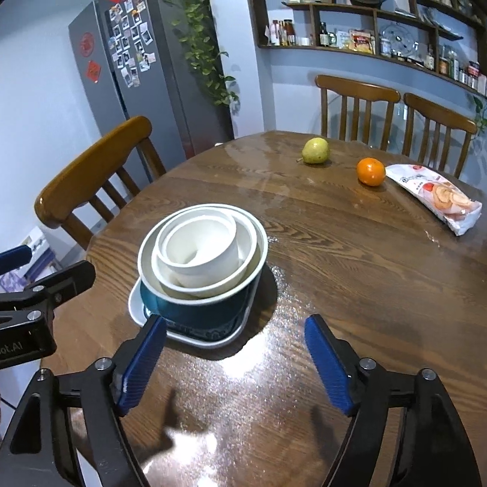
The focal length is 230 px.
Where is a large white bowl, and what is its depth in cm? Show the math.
Position in the image: (253, 268)
Edge pixels: (139, 272), (266, 237)
Size in pixels = sqrt((266 - 139)^2 + (272 - 237)^2) = 132 px
Real size ≈ 13.9 cm
Distance from the camera = focal length * real size / size in pixels = 230 * 13.9 / 132 = 24.2 cm
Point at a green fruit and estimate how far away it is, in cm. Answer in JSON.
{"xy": [316, 151], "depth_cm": 42.4}
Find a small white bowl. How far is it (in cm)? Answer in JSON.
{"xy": [245, 229], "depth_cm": 25.0}
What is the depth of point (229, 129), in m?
1.414
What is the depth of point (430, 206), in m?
0.310
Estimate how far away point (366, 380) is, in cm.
6.7
